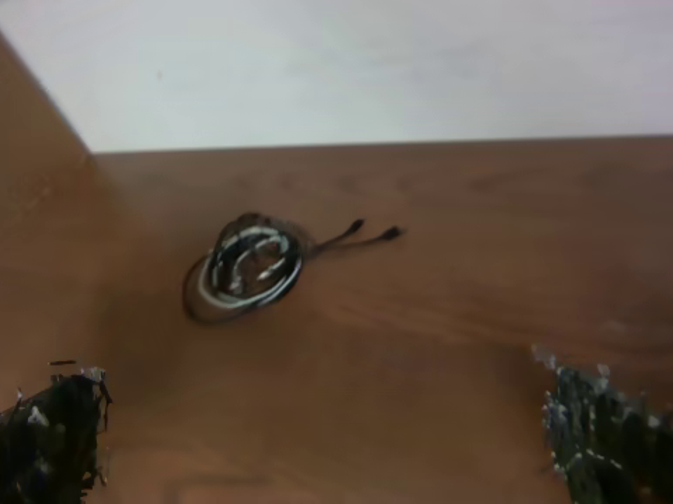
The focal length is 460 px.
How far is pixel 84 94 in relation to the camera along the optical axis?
36.35 inches

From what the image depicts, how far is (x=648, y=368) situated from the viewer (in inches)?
15.82

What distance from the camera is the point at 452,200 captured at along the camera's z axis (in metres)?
0.611

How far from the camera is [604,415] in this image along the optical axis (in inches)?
2.99

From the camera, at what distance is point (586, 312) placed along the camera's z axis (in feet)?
1.483

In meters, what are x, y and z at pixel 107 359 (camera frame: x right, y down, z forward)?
(-0.301, 0.141, 0.580)

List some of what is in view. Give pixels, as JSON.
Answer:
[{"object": "cables", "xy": [244, 263]}]

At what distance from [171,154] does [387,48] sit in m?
0.522

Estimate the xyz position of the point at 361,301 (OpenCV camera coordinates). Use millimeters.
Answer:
(28, 58, 535)

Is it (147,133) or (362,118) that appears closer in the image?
(362,118)

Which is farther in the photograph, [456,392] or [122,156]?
[122,156]

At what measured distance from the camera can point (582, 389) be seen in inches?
3.26

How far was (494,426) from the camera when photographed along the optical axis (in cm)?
40.2

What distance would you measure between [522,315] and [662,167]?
272 mm

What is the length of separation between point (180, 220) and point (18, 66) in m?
0.539

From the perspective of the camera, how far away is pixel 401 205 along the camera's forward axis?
2.077ft

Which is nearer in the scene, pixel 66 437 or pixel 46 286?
pixel 66 437

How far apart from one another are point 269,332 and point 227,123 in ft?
1.544
